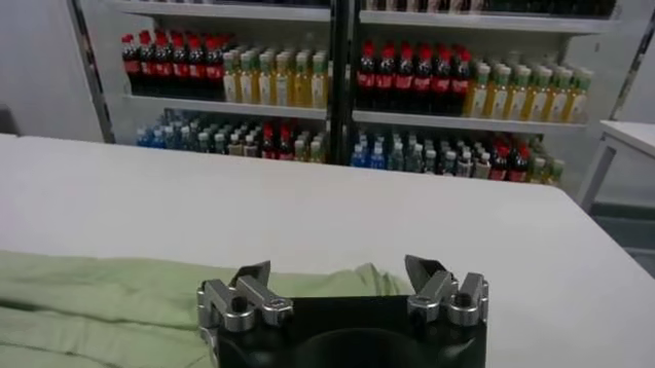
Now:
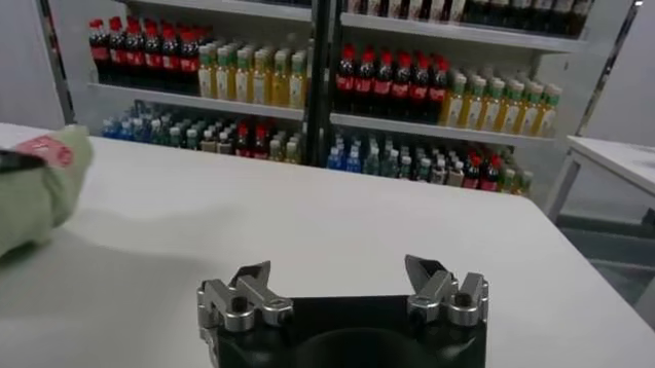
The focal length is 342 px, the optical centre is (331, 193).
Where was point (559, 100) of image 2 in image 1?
[591, 83]
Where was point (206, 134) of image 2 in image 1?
[232, 137]
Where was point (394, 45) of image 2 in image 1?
[414, 39]
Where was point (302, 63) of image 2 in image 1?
[323, 63]
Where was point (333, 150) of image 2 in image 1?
[357, 147]
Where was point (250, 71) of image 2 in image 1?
[272, 74]
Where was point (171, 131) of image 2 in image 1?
[199, 136]
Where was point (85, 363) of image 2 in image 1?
[145, 352]
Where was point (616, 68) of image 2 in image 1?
[653, 45]
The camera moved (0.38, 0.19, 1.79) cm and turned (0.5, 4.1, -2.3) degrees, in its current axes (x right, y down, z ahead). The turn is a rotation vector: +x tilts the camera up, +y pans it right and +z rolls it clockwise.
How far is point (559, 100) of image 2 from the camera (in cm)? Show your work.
In image 1: (591, 83)
Lens distortion: small
Corrected for the turn = (591, 83) rotated by (-0.5, -4.1, 2.3) degrees = (558, 101)
Shift in x = 558 - 559 = -1 px, too small to triangulate
Depth by eye: about 128.9 cm
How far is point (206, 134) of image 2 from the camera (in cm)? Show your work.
In image 1: (232, 137)
Lens distortion: small
Corrected for the turn = (232, 137) rotated by (-0.5, -4.1, 2.3) degrees = (207, 134)
Shift in x = 207 - 206 = 1 px, too small to triangulate
Depth by eye: about 142.8 cm
